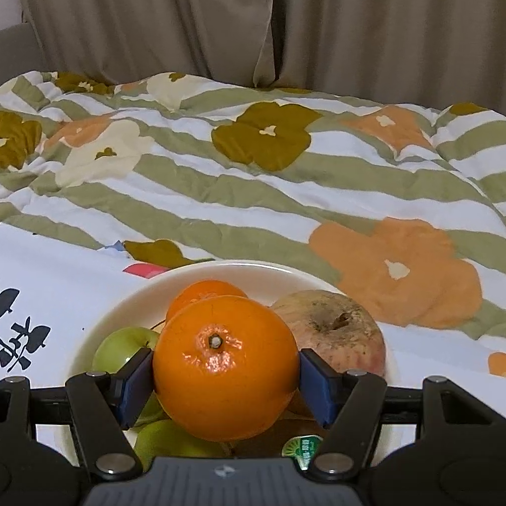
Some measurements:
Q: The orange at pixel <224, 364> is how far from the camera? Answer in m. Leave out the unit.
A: 0.113
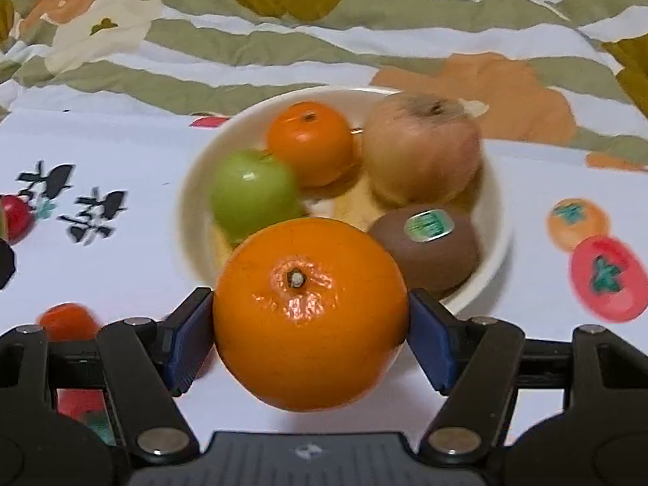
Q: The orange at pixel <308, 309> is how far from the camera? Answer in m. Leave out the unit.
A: 0.115
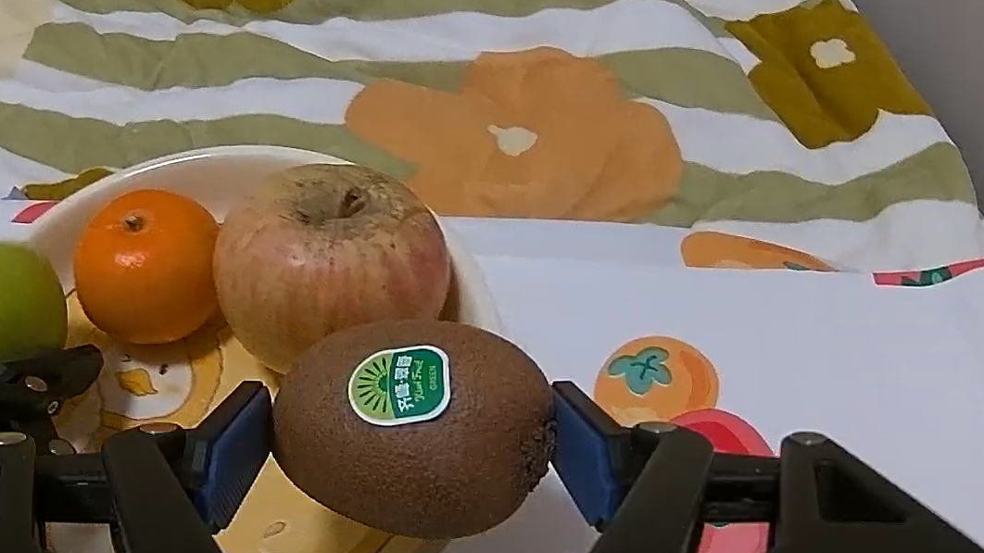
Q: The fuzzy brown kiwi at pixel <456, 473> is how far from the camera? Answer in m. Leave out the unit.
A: 0.114
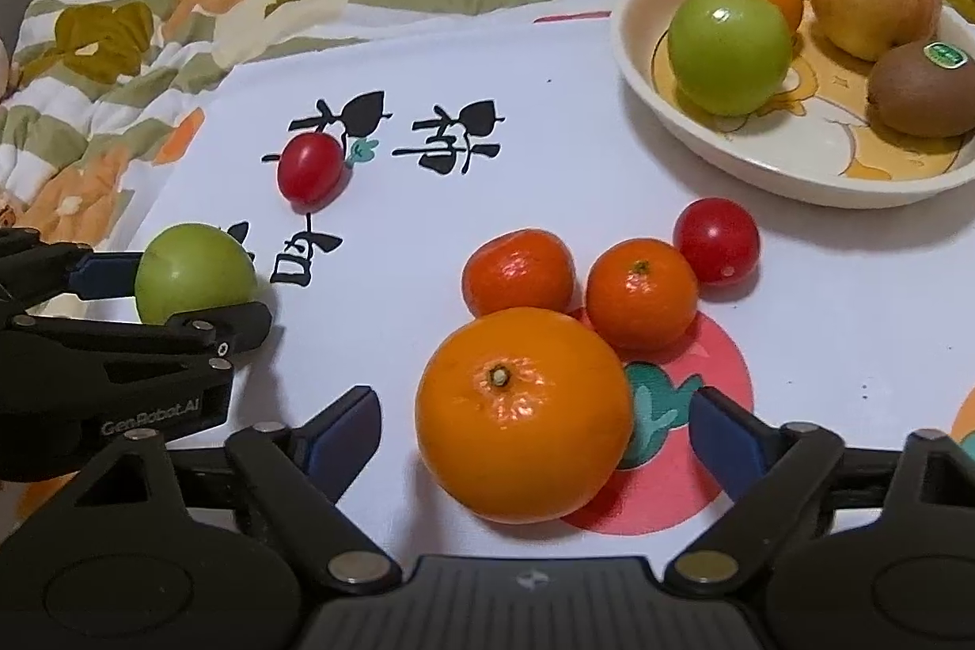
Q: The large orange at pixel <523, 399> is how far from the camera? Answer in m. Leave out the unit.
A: 0.118
